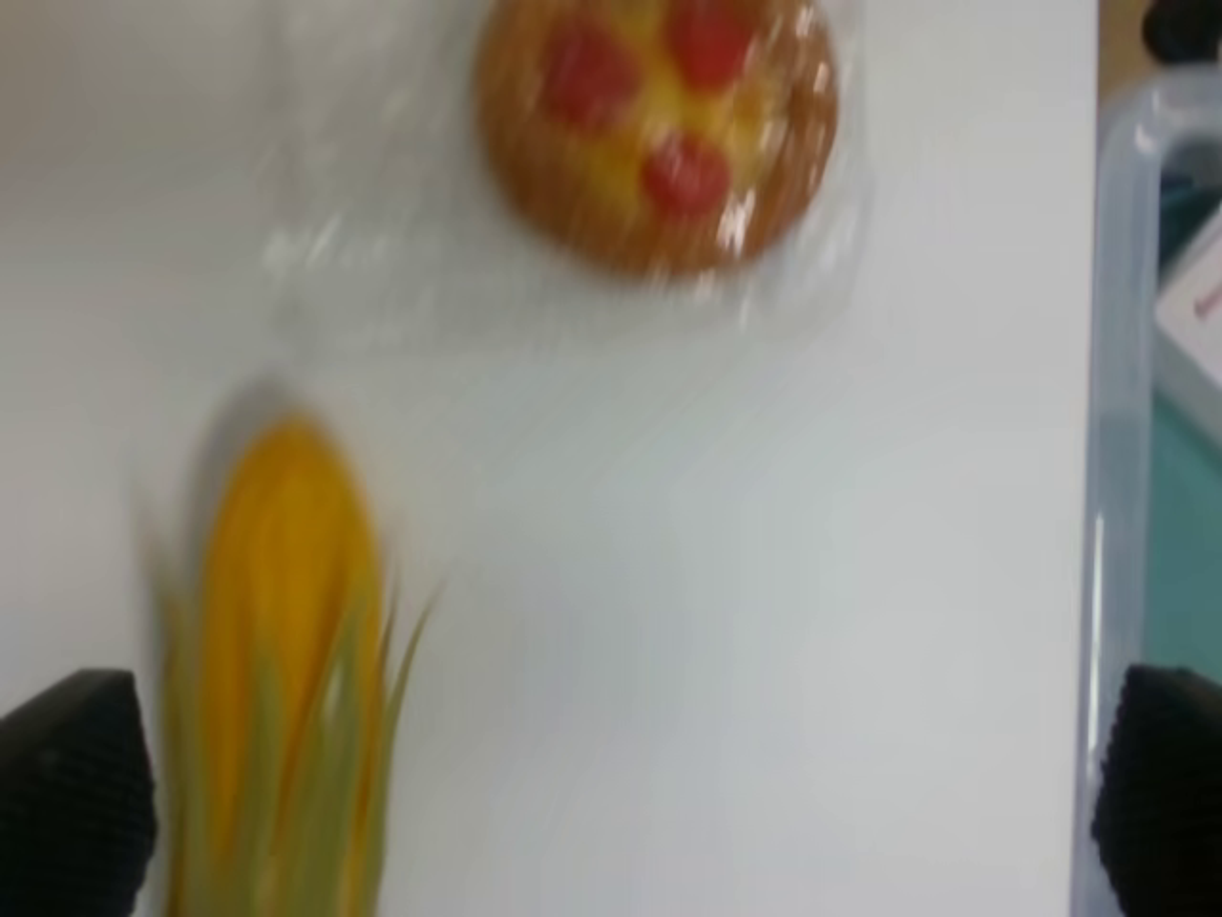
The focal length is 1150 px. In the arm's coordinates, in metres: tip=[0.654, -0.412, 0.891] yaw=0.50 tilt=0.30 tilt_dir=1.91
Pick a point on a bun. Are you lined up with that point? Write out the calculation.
Bun: pixel (659, 119)
Going straight down, the gripper lands at: (593, 538)
Error right in the picture ≈ 0.013 m
Error up in the picture ≈ 0.090 m
Picture right, in the arm's axes = (cos(yaw), sin(yaw)) = (cos(0.50), sin(0.50)) = (0.878, 0.479)
Picture up, in the arm's axes = (-sin(yaw), cos(yaw)) = (-0.479, 0.878)
Move = error right · picture right + error up · picture up = 0.013 · (0.878, 0.479) + 0.090 · (-0.479, 0.878) = (-0.032, 0.085) m
Target = tip + move = (0.654, -0.412) + (-0.032, 0.085) = (0.622, -0.327) m
Length of the move = √((-0.032)² + 0.085²) = 0.091 m
Lined up (within 0.02 m)? 0.091 ≥ 0.02, so no
